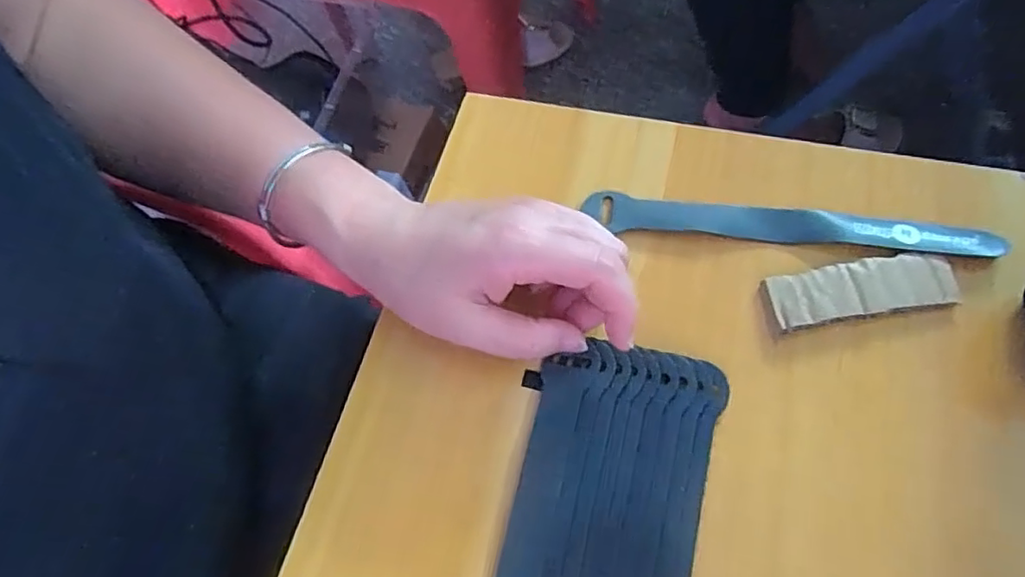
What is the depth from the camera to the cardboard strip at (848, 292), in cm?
28.9
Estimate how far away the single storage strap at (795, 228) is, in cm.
31.0
